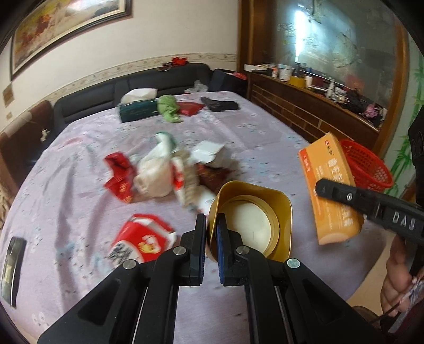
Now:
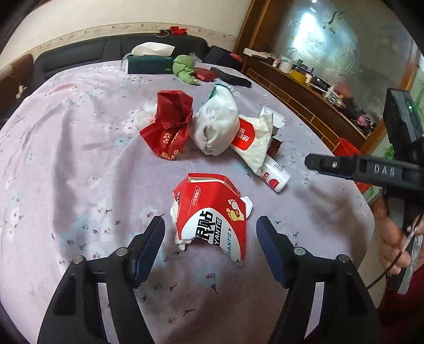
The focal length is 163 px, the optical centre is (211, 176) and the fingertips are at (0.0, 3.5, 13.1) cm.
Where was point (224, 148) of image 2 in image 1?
[166, 189]
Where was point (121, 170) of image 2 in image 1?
[94, 213]
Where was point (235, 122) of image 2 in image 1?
[162, 168]
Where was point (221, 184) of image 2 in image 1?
[140, 225]
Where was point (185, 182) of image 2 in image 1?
[127, 221]
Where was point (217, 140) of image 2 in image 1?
[150, 186]
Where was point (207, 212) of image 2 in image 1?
[121, 244]
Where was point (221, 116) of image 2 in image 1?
[150, 165]
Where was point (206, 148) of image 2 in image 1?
[144, 193]
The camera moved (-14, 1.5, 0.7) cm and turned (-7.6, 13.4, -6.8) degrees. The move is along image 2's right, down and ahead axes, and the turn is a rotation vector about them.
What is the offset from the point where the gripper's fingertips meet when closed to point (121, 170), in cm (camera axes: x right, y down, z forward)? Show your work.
Match in image 1: (94, 213)
Lens distortion: too large to triangulate
Depth by eye ≈ 16.3 cm
Right of the camera ≈ -10.1 cm
Down from the camera ≈ -0.6 cm
Offset = (right, down, depth) - fingertips = (-10.1, -0.6, 16.3) - (0.0, 3.5, 13.1) = (-10.1, -4.1, 3.2) cm
Between the fingers? no
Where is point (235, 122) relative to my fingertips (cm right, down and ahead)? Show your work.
Match in image 1: (162, 168)
Lens distortion: small
With the camera's turn undone = (162, 168) rotated by (7.6, -13.4, 6.8) degrees = (118, 135)
Disparity in x = 118 - 235 = -117 px
Pixels from centre = 118 - 211 = -93 px
Depth = (focal length * move right - pixels from centre * move ahead) / disparity = (163 * (-14) - (-93) * 0.7) / (-117) = (-2282 - (-65.1)) / (-117) = -2216.9 / (-117) = 18.9 cm
Right of the camera ≈ 3.0 cm
Down from the camera ≈ -6.5 cm
Offset = (right, down, depth) - fingertips = (3.0, -6.5, 18.9) - (0.0, 3.5, 13.1) = (3.0, -10.0, 5.8) cm
Between the fingers? no
